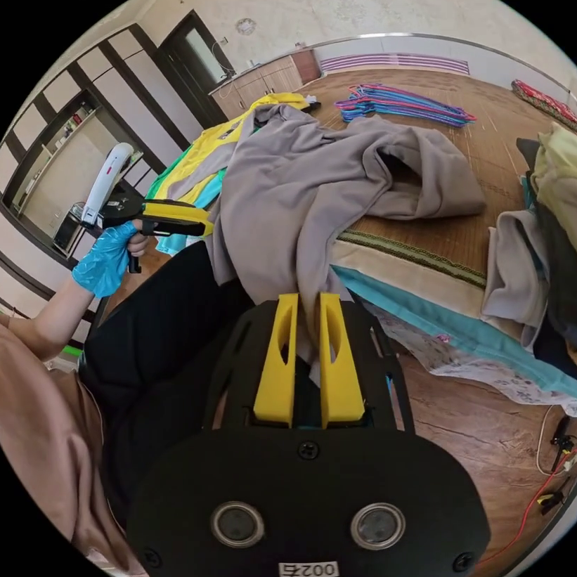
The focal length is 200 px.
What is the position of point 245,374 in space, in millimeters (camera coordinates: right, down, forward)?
(-17, 33, 71)

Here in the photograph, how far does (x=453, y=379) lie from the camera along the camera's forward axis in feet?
1.636

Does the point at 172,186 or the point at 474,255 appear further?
the point at 172,186

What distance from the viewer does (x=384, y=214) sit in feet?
0.716

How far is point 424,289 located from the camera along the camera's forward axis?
176mm

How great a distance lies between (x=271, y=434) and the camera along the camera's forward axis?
4.7 centimetres

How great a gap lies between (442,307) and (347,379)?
0.170 meters

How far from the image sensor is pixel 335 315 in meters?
0.096

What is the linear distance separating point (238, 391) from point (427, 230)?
0.257m

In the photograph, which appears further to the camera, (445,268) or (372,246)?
(372,246)

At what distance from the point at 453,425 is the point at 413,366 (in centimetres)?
28.7

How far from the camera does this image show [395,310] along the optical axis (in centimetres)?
20.6

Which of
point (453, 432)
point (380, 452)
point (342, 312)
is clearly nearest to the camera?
point (380, 452)

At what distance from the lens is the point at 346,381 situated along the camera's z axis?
0.216 feet

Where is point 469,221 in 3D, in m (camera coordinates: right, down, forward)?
(0.234, -0.093, 0.180)

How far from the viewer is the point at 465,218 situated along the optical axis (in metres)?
0.184

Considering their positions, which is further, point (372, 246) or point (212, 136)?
point (212, 136)

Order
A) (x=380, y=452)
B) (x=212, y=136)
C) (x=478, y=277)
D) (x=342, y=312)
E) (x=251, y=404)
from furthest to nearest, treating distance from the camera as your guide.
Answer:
(x=212, y=136) → (x=478, y=277) → (x=342, y=312) → (x=251, y=404) → (x=380, y=452)

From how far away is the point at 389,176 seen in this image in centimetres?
21.2

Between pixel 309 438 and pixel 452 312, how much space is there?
0.201 metres

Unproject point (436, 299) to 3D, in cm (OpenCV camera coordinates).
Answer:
(15.3, 1.0, 16.8)

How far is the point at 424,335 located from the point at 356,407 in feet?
0.962

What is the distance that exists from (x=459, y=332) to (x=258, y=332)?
219 mm
